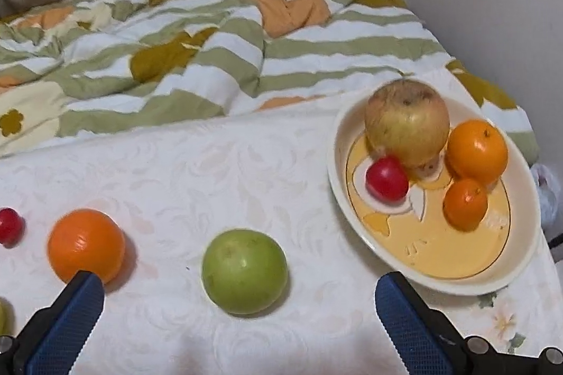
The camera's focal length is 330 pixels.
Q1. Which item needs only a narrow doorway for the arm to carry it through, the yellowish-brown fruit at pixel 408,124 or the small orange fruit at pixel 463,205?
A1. The small orange fruit.

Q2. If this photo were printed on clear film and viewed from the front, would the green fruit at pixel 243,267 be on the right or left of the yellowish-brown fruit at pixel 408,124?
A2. Left.

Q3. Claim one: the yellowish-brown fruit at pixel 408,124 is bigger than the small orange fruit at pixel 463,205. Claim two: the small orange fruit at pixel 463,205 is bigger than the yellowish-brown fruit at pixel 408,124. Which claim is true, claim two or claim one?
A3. Claim one.

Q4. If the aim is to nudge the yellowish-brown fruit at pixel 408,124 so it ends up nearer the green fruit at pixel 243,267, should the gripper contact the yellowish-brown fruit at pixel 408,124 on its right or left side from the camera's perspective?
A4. Right.

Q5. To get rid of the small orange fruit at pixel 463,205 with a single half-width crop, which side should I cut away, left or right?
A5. Right.

